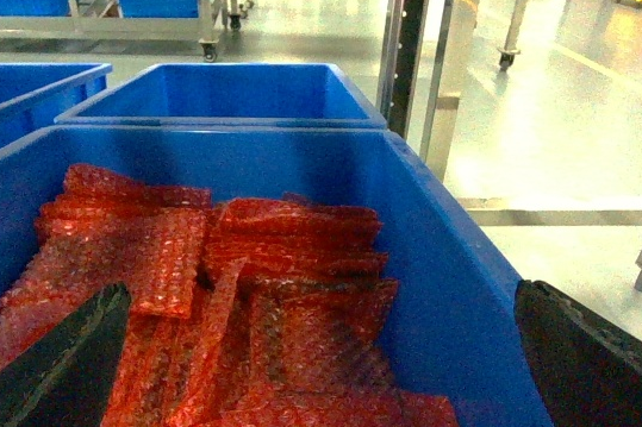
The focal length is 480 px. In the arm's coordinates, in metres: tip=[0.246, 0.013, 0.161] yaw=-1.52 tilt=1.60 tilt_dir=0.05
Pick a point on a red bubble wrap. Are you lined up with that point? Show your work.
Red bubble wrap: pixel (198, 404)
Going straight down, the gripper lands: below the image
Error right in the image: about -0.047 m
Error up in the image: about 0.082 m
Image right, in the arm's axes = (cos(yaw), sin(yaw)) = (cos(-1.52), sin(-1.52)) = (0.051, -0.999)
Image up, in the arm's axes = (-sin(yaw), cos(yaw)) = (0.999, 0.051)
Move = error right * image right + error up * image up = -0.047 * (0.051, -0.999) + 0.082 * (0.999, 0.051) = (0.080, 0.051) m
New position = tip + move = (0.246, 0.013) + (0.080, 0.051) = (0.326, 0.064) m
Distance to move = sqrt(0.080^2 + 0.051^2) = 0.095 m
Lined up (within 0.02 m)? 0.095 >= 0.02, so no
